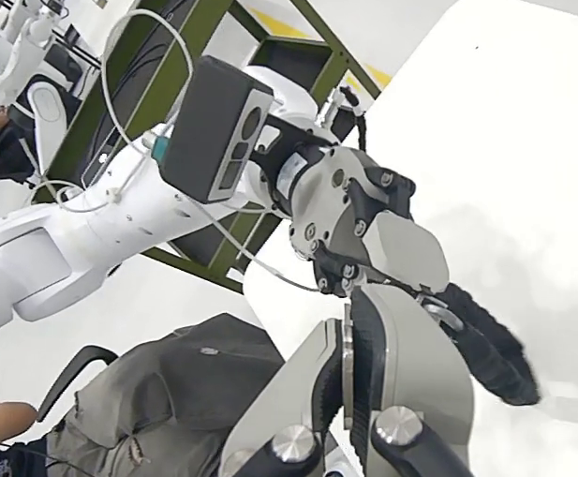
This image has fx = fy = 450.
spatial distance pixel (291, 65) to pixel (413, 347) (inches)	49
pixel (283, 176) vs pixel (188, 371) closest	pixel (283, 176)
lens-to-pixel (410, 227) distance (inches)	10
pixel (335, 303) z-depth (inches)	25
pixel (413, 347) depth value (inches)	4
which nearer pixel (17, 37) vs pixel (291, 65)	pixel (291, 65)
